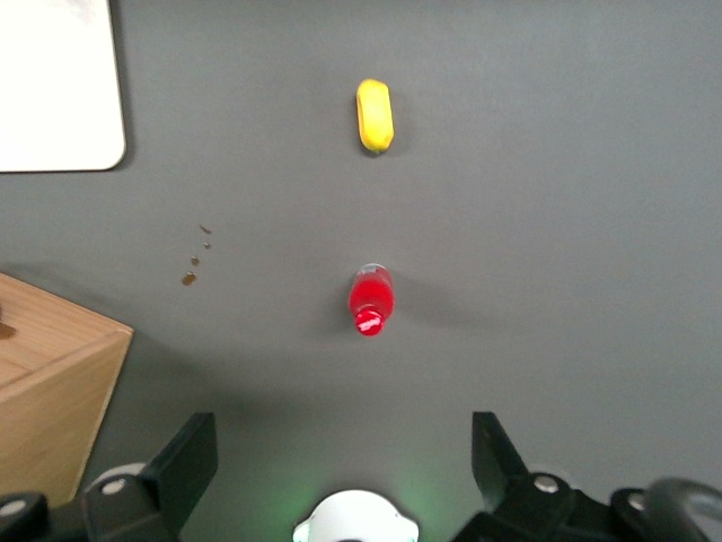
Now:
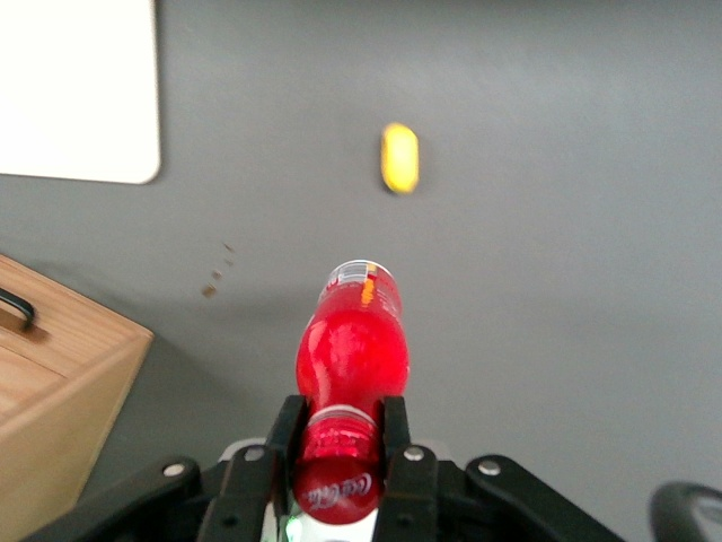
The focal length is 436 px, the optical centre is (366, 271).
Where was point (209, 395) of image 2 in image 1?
[198, 393]
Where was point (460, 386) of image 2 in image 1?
[466, 358]
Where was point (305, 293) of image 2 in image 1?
[289, 271]
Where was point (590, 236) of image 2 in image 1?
[586, 181]
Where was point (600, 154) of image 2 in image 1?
[586, 91]
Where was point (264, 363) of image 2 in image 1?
[253, 351]
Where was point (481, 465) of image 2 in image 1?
on the gripper
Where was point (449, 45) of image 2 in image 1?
out of view
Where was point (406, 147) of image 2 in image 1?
[378, 99]
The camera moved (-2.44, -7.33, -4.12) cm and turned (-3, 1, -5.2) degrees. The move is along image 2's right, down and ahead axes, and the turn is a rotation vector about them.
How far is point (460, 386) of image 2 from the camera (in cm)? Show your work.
Same point in image 1: (466, 358)
Lens distortion: small
Corrected for the turn = (466, 358) rotated by (3, -1, 5.2) degrees = (450, 342)
Shift in y = 342 - 386 = -44 px
Pixels from centre = 342 - 271 = 71 px
Depth = (focal length * move down - pixels from centre * move ahead) / shift = (436 * (-7.33) - 71 * (-4.12)) / (-44) = (-3195.88 - (-292.52)) / (-44) = -2903.36 / (-44) = 66.0 cm
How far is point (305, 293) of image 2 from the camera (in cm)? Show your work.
Same point in image 1: (289, 271)
Lens distortion: small
Corrected for the turn = (289, 271) rotated by (3, -1, 5.2) degrees = (282, 241)
Shift in y = 241 - 293 = -52 px
Pixels from centre = 241 - 271 = -30 px
Depth = (focal length * move down - pixels from centre * move ahead) / shift = (436 * (-7.33) - (-30) * (-4.12)) / (-52) = (-3195.88 - 123.6) / (-52) = -3319.48 / (-52) = 63.8 cm
